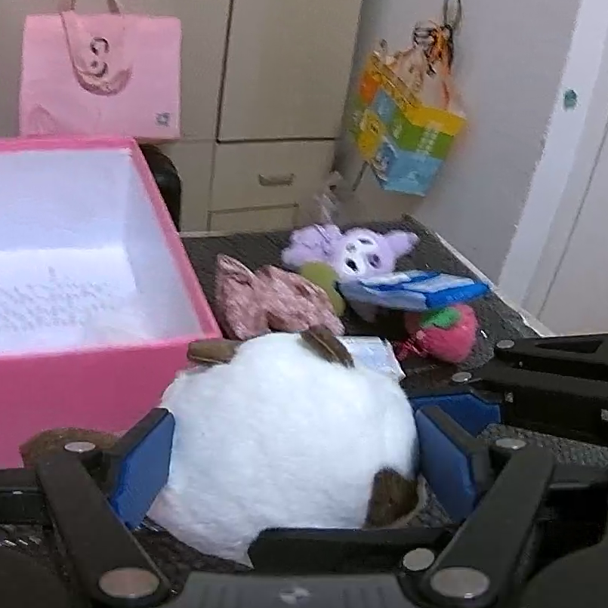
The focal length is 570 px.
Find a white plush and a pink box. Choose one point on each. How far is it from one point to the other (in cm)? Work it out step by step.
White plush: at (285, 436), depth ~ 13.5 cm
Pink box: at (12, 290), depth ~ 42.2 cm
Difference across the image ~ 22.8 cm
Depth difference = 42.2 - 13.5 = 28.7 cm
Distance = sqrt(difference across the image**2 + depth difference**2) = sqrt(22.8**2 + 28.7**2) = 36.7 cm
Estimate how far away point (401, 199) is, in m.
1.248
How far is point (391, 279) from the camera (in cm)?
47.9
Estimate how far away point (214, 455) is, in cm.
13.6
